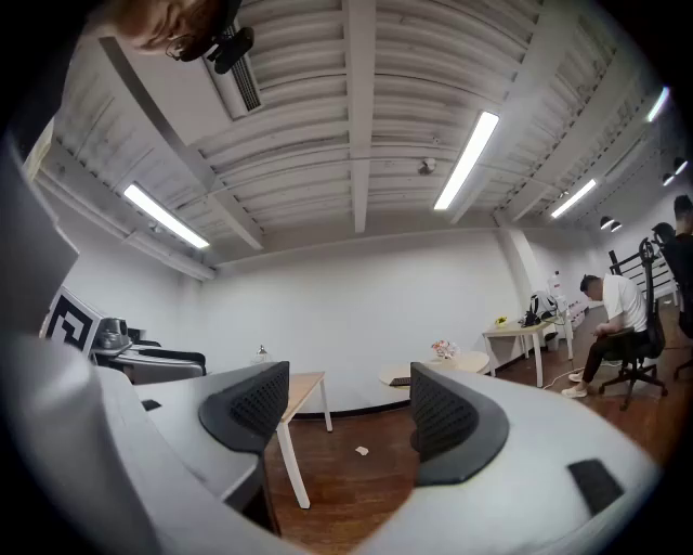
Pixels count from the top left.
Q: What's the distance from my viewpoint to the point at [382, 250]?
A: I'd say 261.0 centimeters.
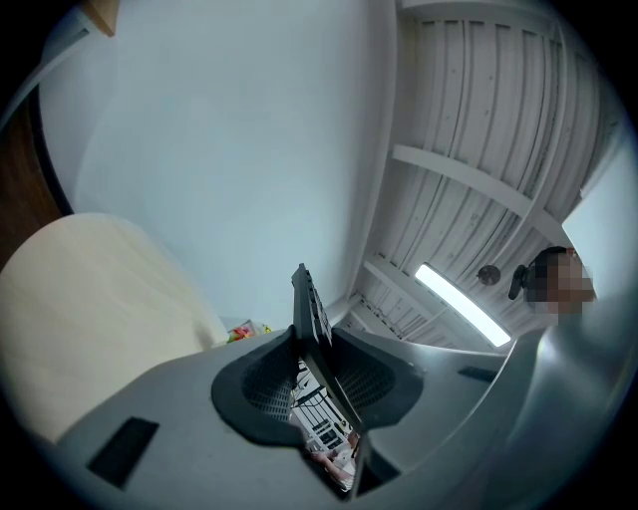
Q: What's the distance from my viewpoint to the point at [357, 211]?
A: I'd say 176.3 centimeters.
